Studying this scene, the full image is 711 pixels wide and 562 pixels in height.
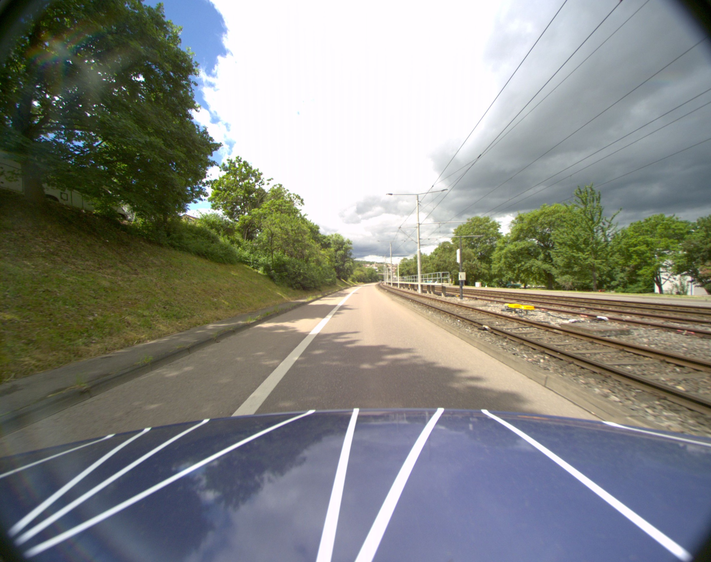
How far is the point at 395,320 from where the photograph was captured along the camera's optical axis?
10080 millimetres

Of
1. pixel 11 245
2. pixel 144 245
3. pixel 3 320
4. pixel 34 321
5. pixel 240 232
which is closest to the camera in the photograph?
pixel 3 320

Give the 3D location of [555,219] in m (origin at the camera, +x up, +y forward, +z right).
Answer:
(8.74, 33.77, 26.80)

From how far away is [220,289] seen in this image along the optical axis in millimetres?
12787

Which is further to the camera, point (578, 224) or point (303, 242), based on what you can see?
point (578, 224)

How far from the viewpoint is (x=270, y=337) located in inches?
303

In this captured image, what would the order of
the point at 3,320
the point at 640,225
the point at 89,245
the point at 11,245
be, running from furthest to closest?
the point at 640,225, the point at 89,245, the point at 11,245, the point at 3,320

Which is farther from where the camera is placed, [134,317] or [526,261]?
[526,261]

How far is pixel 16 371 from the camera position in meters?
4.05

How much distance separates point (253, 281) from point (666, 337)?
19.8m

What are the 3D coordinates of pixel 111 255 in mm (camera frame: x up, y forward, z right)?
(1161, 10358, -10183)

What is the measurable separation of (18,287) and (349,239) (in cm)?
7051

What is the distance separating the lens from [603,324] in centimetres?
778

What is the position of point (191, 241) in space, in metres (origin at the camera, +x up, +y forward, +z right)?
(3.19, 18.87, -12.48)

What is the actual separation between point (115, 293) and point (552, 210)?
44840 mm

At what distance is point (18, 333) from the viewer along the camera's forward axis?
4.74 metres

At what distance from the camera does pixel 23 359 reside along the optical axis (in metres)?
4.28

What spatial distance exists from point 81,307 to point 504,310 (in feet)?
49.2

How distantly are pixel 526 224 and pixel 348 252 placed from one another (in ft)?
153

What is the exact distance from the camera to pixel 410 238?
1056 inches

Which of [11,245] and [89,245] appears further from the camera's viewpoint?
[89,245]

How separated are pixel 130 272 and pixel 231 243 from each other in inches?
655

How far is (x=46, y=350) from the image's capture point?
466 centimetres
